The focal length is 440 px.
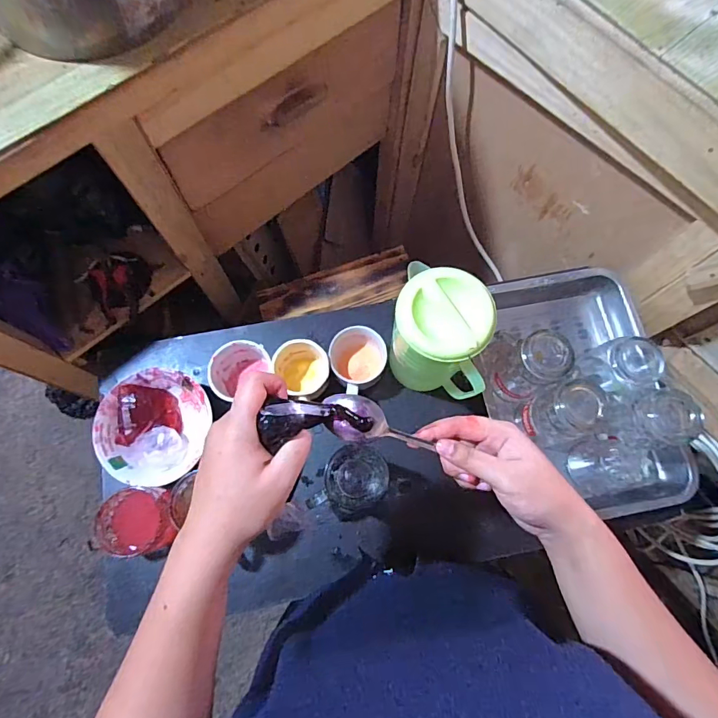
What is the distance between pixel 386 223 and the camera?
110.8 centimetres

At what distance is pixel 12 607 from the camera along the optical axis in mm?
1213

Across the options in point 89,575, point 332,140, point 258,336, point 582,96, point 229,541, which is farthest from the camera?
point 89,575

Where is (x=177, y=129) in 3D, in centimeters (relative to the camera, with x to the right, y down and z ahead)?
(-21.9, -27.7, 53.6)

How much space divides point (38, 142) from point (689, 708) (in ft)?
2.384

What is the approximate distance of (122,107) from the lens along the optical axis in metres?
0.471

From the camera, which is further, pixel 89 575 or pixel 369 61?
pixel 89 575

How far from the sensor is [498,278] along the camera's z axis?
0.908 metres

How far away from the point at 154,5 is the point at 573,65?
471 mm

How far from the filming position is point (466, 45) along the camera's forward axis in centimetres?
63.6

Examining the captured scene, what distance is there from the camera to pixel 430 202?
3.178 ft

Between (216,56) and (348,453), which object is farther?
(348,453)

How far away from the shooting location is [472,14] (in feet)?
1.971

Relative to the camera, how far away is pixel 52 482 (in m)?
1.280

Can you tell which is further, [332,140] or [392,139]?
[392,139]

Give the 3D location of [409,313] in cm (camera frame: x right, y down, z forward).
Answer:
(5.6, -5.0, 48.7)

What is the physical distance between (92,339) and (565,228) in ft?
2.583

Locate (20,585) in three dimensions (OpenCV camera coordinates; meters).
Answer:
(-0.931, 0.625, 1.223)

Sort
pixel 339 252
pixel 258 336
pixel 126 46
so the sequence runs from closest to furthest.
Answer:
pixel 126 46
pixel 258 336
pixel 339 252

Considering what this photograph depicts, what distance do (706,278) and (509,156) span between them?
0.346m

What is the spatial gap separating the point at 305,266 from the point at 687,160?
684 millimetres

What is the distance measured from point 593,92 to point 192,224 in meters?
0.565

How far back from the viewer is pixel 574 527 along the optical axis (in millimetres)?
329
